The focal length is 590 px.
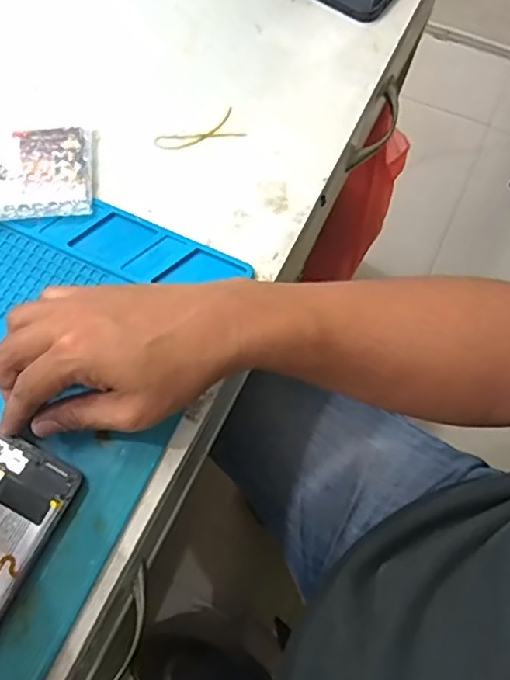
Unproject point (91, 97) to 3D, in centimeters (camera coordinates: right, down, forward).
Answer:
(-13.9, -20.5, 47.7)

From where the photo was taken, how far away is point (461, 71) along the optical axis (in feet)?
4.626

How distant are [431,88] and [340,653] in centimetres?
135.7

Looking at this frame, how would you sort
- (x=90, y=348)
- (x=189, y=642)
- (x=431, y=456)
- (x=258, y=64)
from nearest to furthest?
(x=90, y=348) → (x=258, y=64) → (x=431, y=456) → (x=189, y=642)

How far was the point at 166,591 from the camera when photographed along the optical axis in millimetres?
1031

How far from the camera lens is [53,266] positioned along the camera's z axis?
1.391 ft

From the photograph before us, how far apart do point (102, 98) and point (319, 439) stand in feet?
1.204

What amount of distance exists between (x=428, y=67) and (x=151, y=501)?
1336mm

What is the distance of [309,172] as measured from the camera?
0.468 m

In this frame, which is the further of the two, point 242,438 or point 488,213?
point 488,213

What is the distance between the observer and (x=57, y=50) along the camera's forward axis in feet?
1.637

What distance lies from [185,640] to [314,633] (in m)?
0.699

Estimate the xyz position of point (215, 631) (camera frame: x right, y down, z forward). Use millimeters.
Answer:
(-69, 489, 1008)

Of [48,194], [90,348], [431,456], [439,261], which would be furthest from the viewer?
[439,261]

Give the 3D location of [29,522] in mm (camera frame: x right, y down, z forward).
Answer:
(-139, 112, 355)

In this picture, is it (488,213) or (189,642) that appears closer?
(189,642)

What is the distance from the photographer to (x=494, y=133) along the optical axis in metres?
1.399

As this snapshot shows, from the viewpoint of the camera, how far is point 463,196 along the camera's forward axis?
1.307 meters

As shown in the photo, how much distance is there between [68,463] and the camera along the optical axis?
372 mm

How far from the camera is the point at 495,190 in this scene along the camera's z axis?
4.317 feet

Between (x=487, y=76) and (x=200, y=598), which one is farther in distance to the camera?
(x=487, y=76)

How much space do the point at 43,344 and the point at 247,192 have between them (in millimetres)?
211

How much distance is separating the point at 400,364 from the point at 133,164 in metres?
0.260
